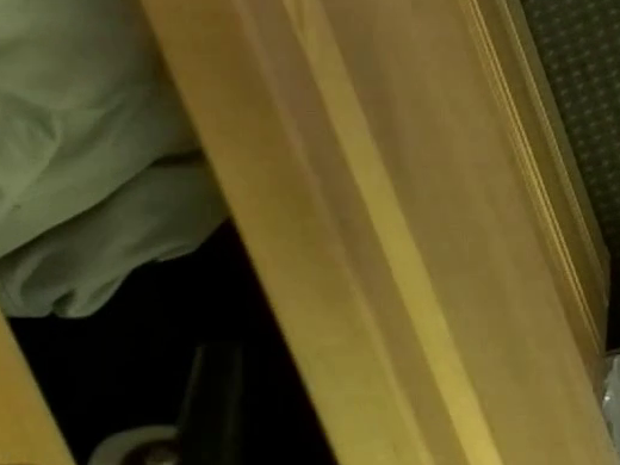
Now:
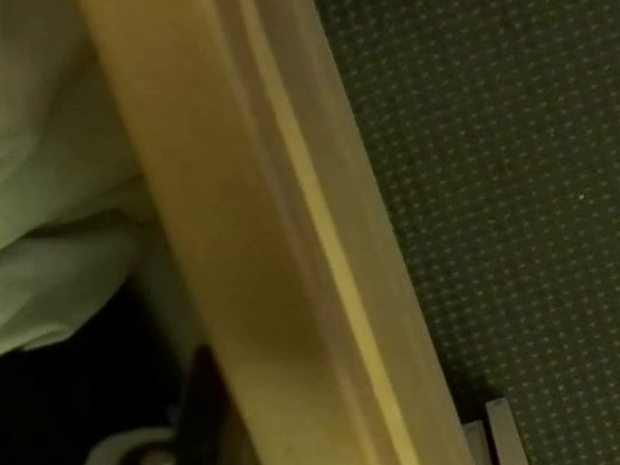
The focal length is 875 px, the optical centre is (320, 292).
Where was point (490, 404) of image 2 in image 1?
out of view
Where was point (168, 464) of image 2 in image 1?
on the gripper
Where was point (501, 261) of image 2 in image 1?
out of view
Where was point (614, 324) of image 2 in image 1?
out of view
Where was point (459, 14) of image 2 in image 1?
out of view
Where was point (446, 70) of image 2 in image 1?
out of view
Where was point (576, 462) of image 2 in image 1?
out of view
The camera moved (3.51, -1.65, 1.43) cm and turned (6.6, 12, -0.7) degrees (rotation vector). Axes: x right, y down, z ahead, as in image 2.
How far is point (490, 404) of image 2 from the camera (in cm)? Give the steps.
Match in image 1: out of view, so can't triangulate
Estimated depth ~ 140.7 cm
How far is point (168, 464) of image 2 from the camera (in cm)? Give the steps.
Match in image 1: it moves with the camera, so can't triangulate
Estimated depth ~ 11.4 cm
